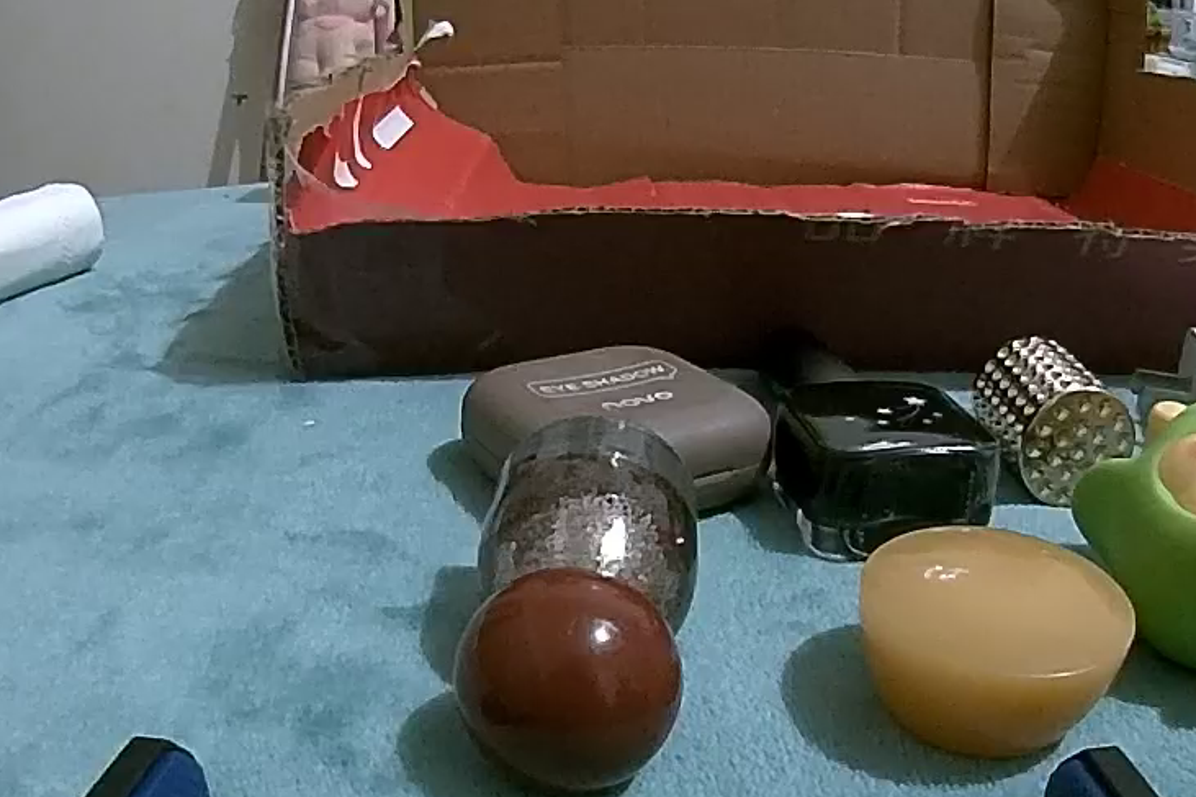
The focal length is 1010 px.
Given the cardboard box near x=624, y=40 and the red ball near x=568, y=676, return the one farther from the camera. the cardboard box
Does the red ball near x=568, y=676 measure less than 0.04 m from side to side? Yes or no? yes
